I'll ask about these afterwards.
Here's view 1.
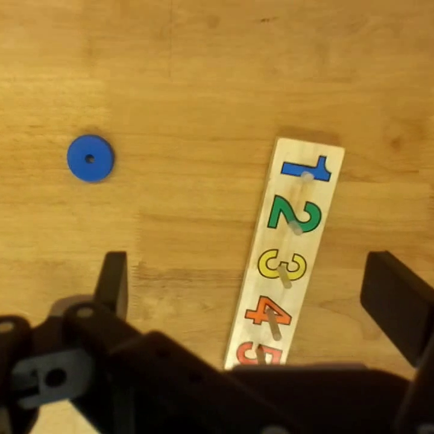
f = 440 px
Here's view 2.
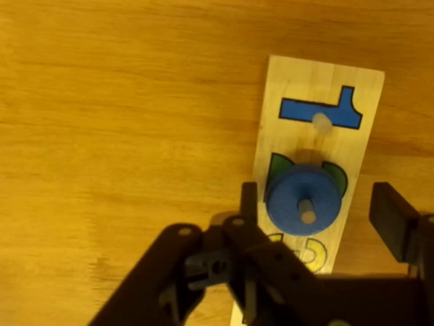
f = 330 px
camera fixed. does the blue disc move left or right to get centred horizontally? left
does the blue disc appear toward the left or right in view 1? left
